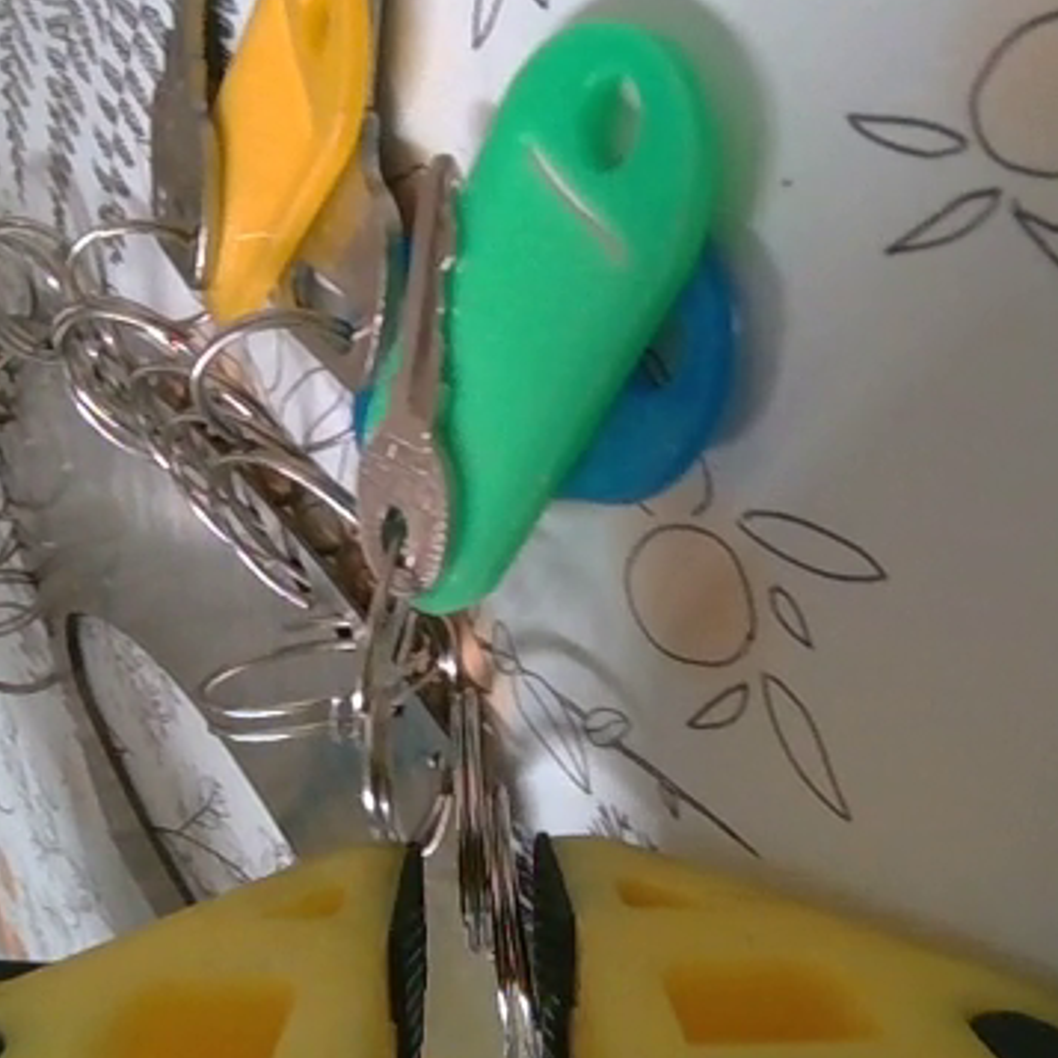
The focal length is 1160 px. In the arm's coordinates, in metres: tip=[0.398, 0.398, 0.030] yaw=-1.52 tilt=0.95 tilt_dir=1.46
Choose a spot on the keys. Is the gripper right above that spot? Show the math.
Keys: at (564, 303)
Spot straight below the gripper: (600, 830)
Offset right in the picture ≈ 0.002 m
Offset up in the picture ≈ 0.048 m
Picture right, in the arm's axes = (cos(yaw), sin(yaw)) = (cos(-1.52), sin(-1.52)) = (0.051, -0.999)
Picture up, in the arm's axes = (-sin(yaw), cos(yaw)) = (0.999, 0.051)
Move = offset right * picture right + offset up * picture up = 0.002 * (0.051, -0.999) + 0.048 * (0.999, 0.051) = (0.048, 0.000) m
Goal = tip + move = (0.398, 0.398) + (0.048, 0.000) = (0.446, 0.398) m
Distance to move = sqrt(0.048^2 + 0.000^2) = 0.048 m
Lined up (within 0.02 m)? 0.048 >= 0.02, so no
